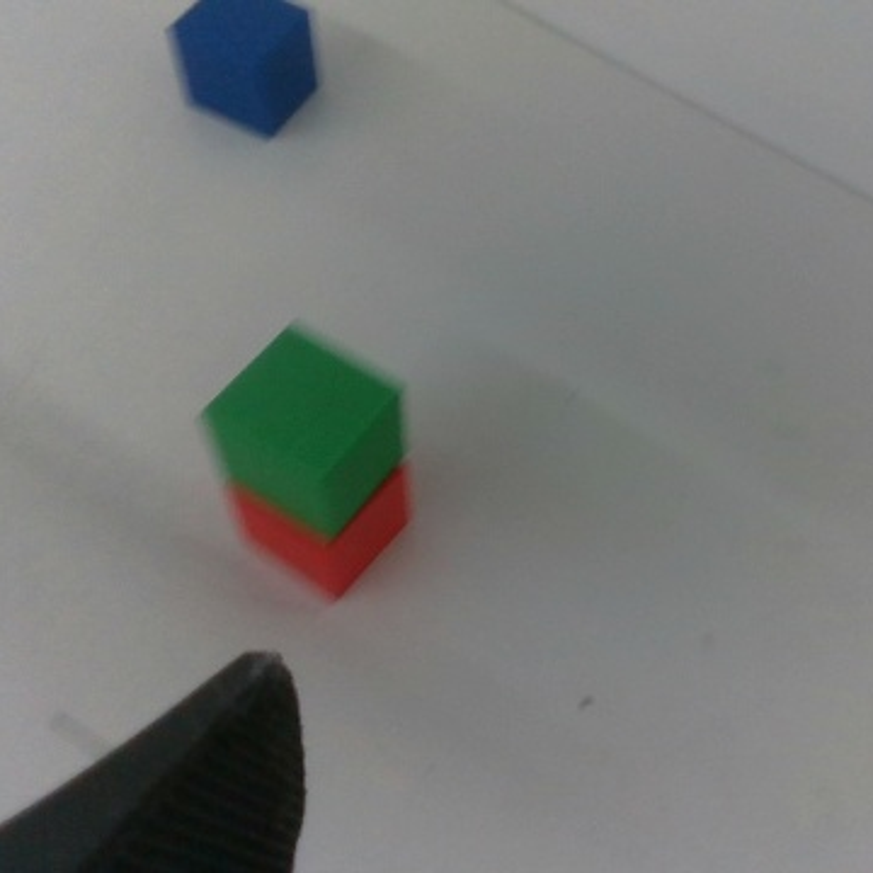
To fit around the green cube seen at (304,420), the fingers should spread 6.7 cm.
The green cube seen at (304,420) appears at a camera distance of 38.8 cm.
